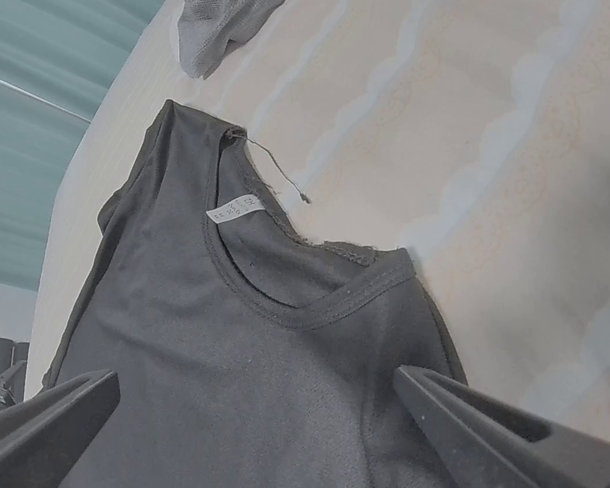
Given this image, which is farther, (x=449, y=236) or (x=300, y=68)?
(x=300, y=68)

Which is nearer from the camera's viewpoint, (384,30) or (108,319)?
(384,30)

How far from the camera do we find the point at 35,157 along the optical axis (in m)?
1.233

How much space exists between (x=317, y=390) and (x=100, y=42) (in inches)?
64.74

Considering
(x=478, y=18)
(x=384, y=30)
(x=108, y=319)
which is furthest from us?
(x=108, y=319)

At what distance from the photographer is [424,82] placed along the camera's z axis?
14.1cm

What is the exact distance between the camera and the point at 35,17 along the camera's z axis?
777 mm

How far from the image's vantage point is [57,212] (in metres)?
0.903

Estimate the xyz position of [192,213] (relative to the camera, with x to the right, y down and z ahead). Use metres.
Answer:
(-0.090, -0.024, 0.231)

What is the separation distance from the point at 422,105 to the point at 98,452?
41.7 centimetres

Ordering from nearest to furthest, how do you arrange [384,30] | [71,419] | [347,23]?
[71,419] → [384,30] → [347,23]

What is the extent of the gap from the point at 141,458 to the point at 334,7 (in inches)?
15.54

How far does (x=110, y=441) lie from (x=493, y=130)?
0.383 meters

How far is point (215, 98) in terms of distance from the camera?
10.74 inches

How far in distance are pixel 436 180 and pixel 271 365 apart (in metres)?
0.119

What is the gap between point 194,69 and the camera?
28.8cm

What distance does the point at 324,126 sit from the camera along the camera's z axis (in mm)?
175

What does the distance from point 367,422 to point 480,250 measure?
0.263 ft

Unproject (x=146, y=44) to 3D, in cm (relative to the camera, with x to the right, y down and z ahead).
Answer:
(-44.4, -58.6, 69.3)

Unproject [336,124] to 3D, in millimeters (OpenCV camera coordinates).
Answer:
(20, -69, 170)

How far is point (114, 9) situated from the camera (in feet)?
3.124

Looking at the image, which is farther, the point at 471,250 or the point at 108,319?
the point at 108,319

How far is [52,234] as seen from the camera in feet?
2.832
